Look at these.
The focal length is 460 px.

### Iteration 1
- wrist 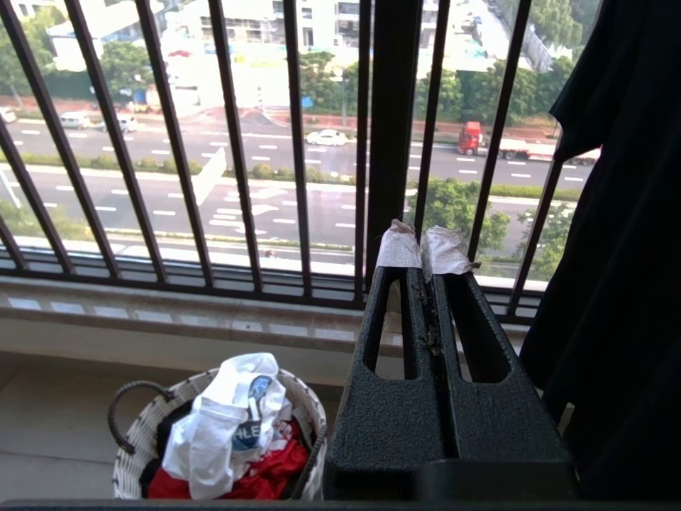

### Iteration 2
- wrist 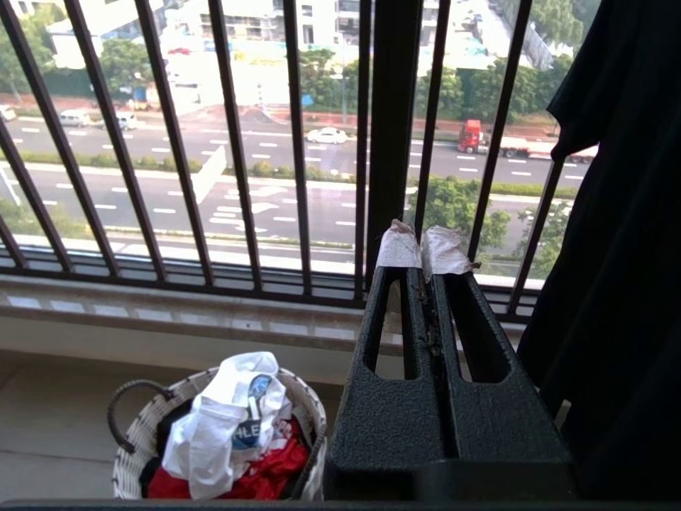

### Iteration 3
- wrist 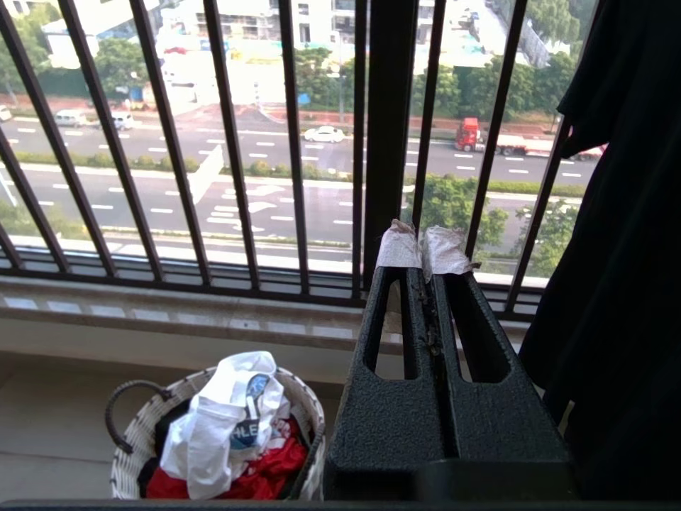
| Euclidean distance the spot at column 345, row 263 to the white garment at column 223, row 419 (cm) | 53.1 |
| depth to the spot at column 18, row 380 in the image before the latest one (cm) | 139.2 |
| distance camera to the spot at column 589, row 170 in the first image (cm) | 87.2 |
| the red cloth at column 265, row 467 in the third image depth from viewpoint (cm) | 80.3 |
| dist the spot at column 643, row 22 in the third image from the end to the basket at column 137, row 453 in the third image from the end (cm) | 101.9 |
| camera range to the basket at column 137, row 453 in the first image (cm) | 90.4 |
